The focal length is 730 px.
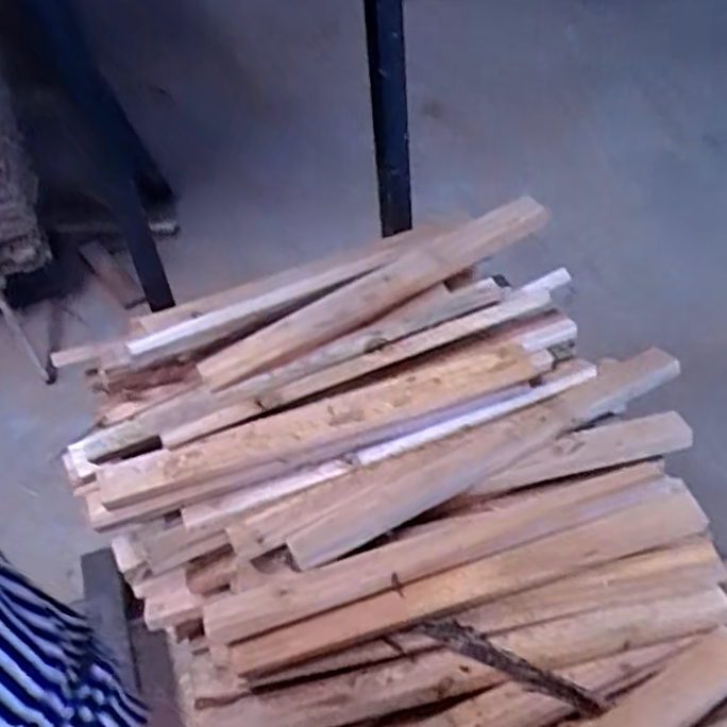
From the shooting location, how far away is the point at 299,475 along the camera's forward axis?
2.614ft

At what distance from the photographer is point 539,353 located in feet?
2.917

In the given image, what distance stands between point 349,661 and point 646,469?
0.371 metres

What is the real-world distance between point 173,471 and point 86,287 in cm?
165.8

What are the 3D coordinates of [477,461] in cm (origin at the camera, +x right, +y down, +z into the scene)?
(12.7, 10.9, 81.2)

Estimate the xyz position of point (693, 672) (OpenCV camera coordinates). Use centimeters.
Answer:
(30.0, 28.0, 66.3)

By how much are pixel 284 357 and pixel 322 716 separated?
1.315ft

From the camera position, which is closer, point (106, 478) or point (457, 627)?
point (457, 627)

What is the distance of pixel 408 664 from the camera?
706 mm

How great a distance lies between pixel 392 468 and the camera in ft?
2.672

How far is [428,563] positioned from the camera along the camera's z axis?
0.726m

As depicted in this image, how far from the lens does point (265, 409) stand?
0.812 meters

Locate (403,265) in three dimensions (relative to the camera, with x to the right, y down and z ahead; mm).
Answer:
(52, -129, 957)

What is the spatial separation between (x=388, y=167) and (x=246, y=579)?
0.737 metres

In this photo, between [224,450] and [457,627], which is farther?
[224,450]

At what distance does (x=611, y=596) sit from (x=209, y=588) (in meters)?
0.416

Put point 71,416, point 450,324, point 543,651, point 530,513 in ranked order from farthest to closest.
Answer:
point 71,416, point 450,324, point 530,513, point 543,651

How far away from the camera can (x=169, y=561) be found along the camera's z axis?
2.604 feet

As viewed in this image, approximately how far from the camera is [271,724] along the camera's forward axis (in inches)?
27.75

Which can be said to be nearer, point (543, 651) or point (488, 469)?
point (543, 651)

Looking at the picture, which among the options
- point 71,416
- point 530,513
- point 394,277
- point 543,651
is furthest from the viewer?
point 71,416

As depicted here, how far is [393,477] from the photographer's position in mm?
810

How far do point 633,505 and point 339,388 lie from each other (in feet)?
1.101
